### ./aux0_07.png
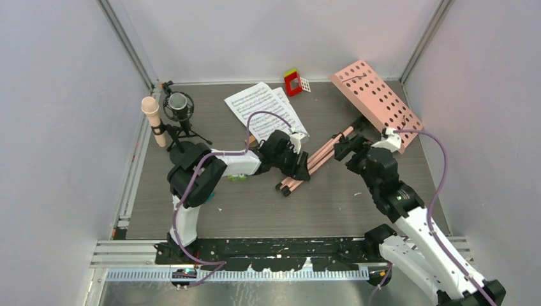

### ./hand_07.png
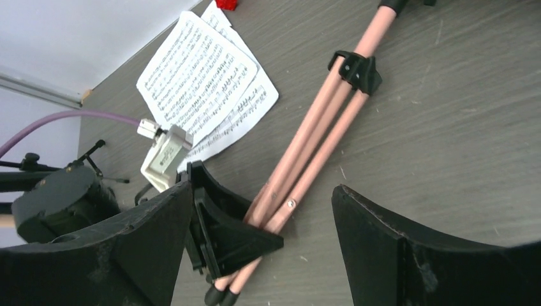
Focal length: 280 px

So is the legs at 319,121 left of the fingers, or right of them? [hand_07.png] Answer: right
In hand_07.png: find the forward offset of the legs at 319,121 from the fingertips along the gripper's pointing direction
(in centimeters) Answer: about 13.4 centimeters
